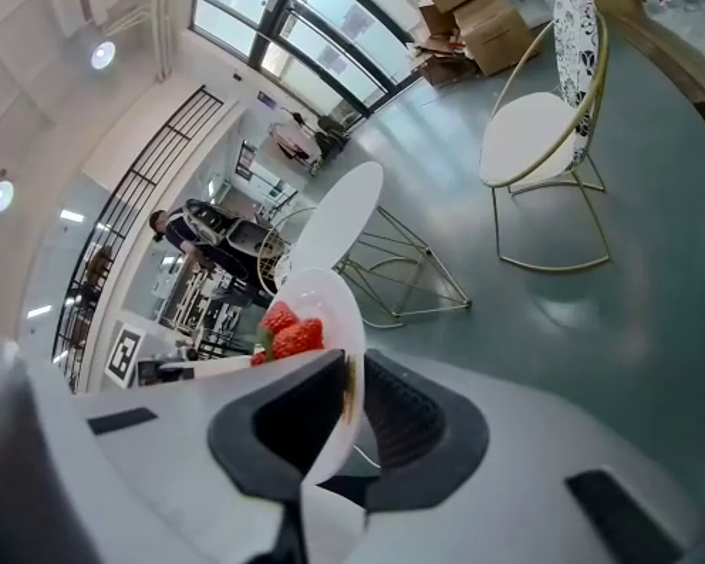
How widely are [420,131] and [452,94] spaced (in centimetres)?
56.2

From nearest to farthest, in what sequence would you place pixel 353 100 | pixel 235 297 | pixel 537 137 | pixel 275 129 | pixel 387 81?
pixel 537 137
pixel 235 297
pixel 387 81
pixel 353 100
pixel 275 129

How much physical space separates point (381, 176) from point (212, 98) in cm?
593.4

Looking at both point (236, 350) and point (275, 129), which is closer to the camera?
point (236, 350)

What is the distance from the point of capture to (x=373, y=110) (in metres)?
3.192

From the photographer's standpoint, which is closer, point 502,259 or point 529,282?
point 529,282

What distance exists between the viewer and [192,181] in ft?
12.483

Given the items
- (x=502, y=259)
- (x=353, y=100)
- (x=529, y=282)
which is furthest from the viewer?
(x=353, y=100)

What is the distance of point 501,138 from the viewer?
1.629 ft

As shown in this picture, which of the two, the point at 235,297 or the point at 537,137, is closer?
the point at 537,137

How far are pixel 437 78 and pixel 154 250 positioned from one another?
6.314 m

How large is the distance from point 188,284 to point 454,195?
5.150 metres

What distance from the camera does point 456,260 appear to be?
1.009m

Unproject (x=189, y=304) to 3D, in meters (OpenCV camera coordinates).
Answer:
(-3.514, 0.588, 4.059)

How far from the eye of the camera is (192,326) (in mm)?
4105

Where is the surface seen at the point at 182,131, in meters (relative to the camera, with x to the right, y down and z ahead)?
(-3.739, -3.119, 3.217)

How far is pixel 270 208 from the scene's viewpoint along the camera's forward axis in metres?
7.287

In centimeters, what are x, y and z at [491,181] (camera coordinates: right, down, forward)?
(36.1, -25.1, 45.7)

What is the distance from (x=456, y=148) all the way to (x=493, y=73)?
1005 mm

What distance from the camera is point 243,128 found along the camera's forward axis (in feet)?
14.522

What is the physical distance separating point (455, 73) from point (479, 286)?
236.5cm

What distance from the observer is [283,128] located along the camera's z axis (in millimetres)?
3696

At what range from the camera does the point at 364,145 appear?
9.502ft
